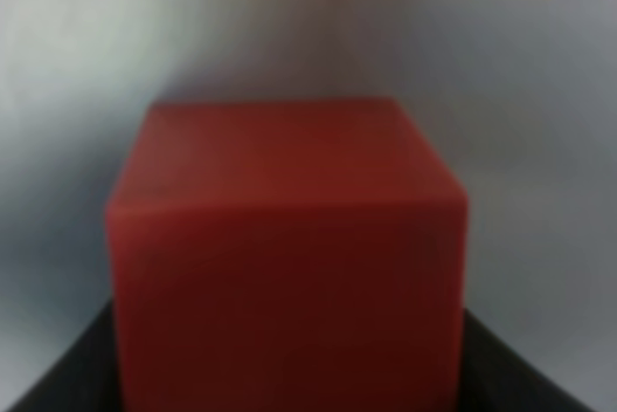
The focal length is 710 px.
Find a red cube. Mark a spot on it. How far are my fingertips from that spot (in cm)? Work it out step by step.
Where the fingertips would meet: pixel (260, 317), depth ≈ 12.0 cm
Red cube: pixel (285, 258), depth ≈ 8.7 cm
Forward = object depth − fingertip depth = 8.7 − 12.0 = -3.3 cm
Right of the fingertips ≈ 0.2 cm
Down from the fingertips ≈ -1.5 cm
Total distance = √(forward² + right² + down²) = √((-3.3)² + 0.2² + (-1.5)²) = 3.6 cm
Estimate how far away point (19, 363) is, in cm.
9.7
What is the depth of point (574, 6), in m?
0.108
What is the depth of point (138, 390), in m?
0.091
